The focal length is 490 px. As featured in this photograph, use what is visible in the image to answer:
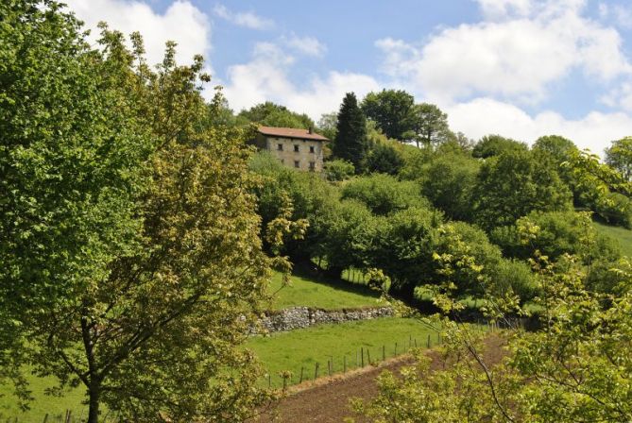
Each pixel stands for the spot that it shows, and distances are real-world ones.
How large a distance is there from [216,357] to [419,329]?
41.8m

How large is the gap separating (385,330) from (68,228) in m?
42.1

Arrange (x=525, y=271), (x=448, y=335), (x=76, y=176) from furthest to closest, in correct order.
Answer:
(x=525, y=271) → (x=76, y=176) → (x=448, y=335)

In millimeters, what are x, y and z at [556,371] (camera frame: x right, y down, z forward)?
(5106, 3394, 10336)

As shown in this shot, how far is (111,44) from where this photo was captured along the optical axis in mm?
17781

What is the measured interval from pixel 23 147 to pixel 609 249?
74.2 meters

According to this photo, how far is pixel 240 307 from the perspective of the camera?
52.9ft

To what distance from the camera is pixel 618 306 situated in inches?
377

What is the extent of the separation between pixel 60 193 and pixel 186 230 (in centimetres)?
356

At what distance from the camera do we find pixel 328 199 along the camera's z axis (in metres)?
71.8

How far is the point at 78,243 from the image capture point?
13.5 metres

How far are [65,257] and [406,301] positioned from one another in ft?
185

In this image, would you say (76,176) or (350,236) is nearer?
(76,176)

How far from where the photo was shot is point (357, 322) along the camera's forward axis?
53.6 m

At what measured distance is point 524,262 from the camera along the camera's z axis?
65.0 m

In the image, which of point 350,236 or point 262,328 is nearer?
point 262,328

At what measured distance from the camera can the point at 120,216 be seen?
14.5m

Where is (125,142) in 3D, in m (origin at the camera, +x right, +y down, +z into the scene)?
(-5.72, -2.08, 14.62)

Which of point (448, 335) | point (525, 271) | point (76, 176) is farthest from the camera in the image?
point (525, 271)

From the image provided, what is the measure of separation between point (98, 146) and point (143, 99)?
12.7 feet

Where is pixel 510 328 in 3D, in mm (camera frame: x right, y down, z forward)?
(4808, 2882, 12047)

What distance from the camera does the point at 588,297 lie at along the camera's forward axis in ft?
35.8
